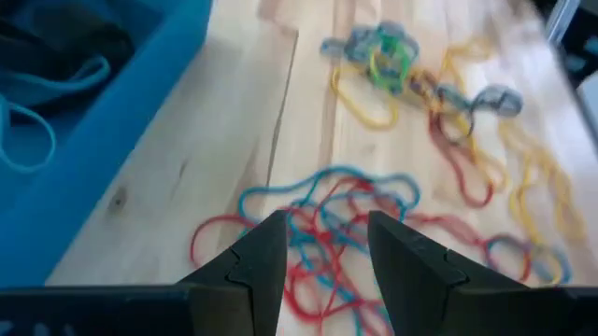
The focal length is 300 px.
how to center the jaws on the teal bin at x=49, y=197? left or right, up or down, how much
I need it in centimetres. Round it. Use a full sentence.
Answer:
The planar move that aligns the end effector with the teal bin at x=49, y=197 is 11 centimeters to the left and 0 centimeters up.
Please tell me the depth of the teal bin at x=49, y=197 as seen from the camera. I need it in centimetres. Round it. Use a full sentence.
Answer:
The depth of the teal bin at x=49, y=197 is 12 centimeters.
